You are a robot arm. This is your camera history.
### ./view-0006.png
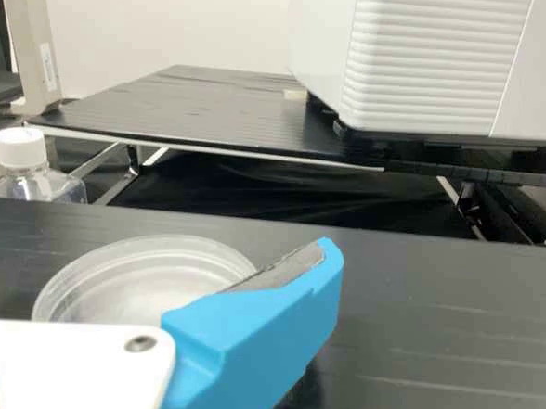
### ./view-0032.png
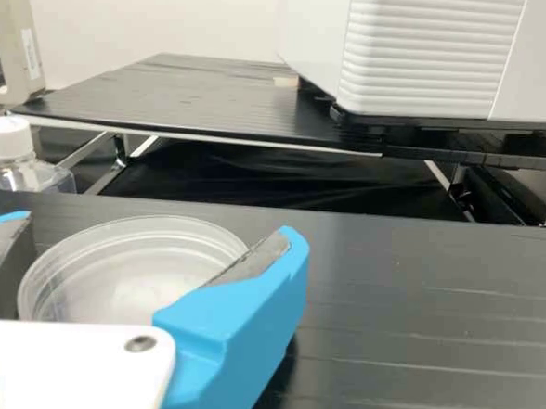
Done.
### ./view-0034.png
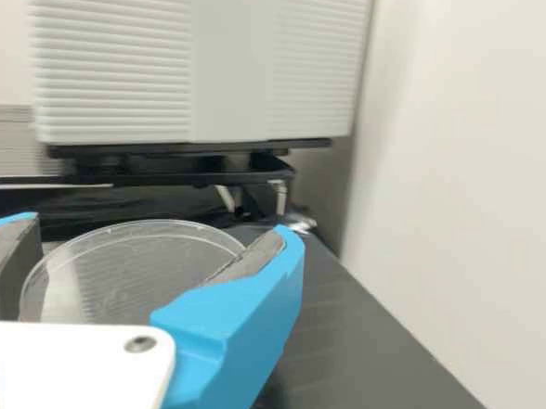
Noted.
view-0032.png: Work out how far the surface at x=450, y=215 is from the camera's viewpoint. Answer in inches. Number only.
27.4
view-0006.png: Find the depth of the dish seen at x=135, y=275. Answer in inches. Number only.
7.8
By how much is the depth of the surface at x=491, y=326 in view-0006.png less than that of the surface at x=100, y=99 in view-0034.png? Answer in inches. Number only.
6.3
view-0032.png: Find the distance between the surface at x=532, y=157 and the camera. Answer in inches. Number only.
16.8
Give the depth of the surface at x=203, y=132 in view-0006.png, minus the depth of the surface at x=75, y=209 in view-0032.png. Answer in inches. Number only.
8.6
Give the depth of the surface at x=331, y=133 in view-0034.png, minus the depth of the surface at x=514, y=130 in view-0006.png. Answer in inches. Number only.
4.3
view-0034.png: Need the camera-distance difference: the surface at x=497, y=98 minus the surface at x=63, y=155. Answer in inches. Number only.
-2.4
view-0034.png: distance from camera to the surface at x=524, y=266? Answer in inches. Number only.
12.7
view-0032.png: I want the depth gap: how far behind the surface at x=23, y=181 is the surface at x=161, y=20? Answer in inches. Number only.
29.9
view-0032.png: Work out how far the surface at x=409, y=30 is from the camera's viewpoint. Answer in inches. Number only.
13.1
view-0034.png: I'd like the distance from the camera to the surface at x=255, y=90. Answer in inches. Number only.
16.8
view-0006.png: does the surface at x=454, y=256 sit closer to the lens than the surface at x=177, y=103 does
yes
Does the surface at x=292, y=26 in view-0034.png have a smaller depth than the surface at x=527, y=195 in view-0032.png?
yes
